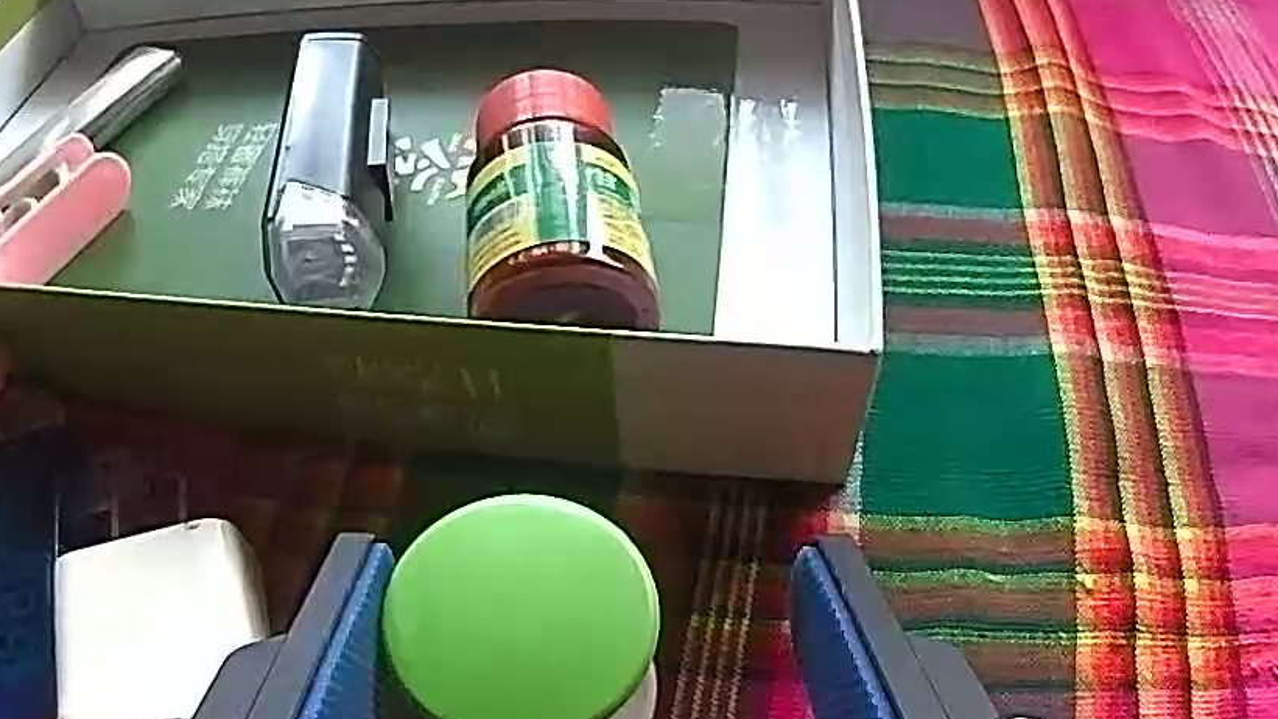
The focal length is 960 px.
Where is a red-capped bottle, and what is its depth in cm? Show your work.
Location: (559, 207)
Edges: (467, 200), (639, 200)
Size in the image = 639 - 467 = 172 px
Real size ≈ 2.9 cm
Depth = focal length * real size / size in the image = 960 * 2.9 / 172 = 16.2 cm
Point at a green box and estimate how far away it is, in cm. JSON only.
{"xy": [433, 386], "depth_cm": 14.7}
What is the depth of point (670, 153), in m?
0.208
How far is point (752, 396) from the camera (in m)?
0.137
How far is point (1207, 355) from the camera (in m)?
0.160
